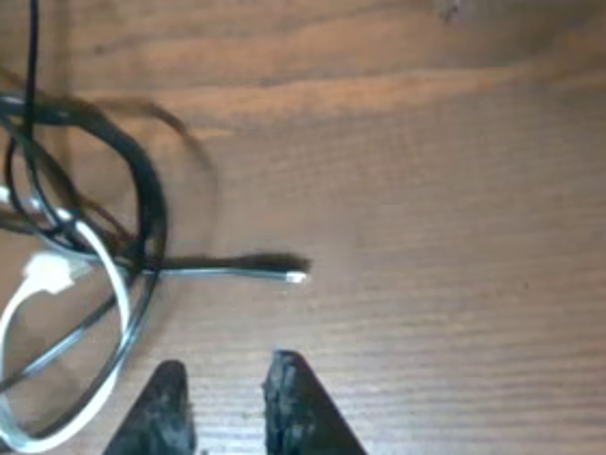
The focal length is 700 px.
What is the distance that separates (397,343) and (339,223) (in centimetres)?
5.6

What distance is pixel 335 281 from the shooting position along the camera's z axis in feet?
1.021

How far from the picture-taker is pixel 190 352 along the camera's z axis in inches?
12.60

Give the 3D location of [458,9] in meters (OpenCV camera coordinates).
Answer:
(0.067, -0.095, 0.309)

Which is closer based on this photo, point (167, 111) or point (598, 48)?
point (598, 48)

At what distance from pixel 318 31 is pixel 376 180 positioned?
0.073 metres

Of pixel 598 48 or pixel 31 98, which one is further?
pixel 31 98

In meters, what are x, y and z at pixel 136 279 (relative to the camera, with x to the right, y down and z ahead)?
(-0.079, 0.024, 0.326)

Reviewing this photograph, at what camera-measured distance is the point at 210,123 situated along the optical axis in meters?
0.324

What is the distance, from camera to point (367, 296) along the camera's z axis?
309 millimetres

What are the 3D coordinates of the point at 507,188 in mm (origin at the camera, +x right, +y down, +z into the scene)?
(83, -17, 302)

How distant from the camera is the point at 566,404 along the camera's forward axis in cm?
29.5

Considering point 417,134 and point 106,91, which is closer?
point 417,134

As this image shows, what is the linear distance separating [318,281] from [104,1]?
0.174 m

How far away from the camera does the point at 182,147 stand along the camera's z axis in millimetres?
326

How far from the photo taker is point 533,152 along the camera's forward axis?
301 millimetres

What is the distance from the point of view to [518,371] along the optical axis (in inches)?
11.73

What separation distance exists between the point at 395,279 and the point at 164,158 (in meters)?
0.119

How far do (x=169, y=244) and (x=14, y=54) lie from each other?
132 millimetres

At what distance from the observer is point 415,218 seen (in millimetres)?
307

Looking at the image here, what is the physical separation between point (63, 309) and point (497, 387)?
0.646ft
